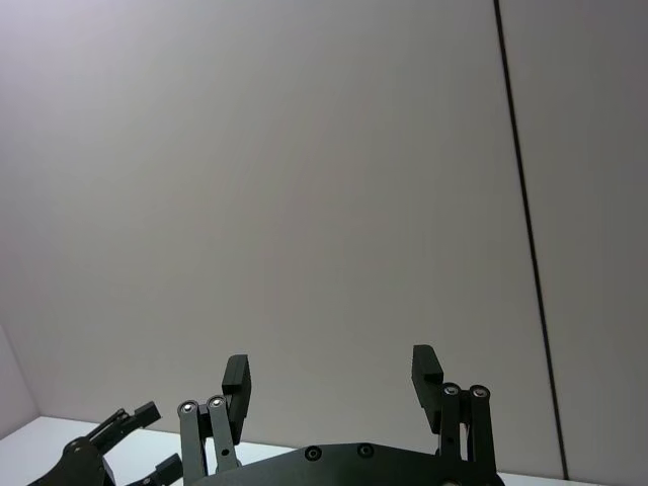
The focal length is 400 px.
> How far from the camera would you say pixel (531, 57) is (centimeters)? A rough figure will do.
31 centimeters from the camera.
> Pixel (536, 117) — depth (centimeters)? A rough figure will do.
The depth is 33 centimeters.
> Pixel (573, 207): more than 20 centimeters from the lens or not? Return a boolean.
true
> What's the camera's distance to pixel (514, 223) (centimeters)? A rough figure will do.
36 centimeters, roughly.
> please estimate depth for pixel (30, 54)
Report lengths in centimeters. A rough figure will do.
Roughly 57 centimeters from the viewpoint.
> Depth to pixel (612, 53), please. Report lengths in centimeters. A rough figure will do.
29 centimeters.
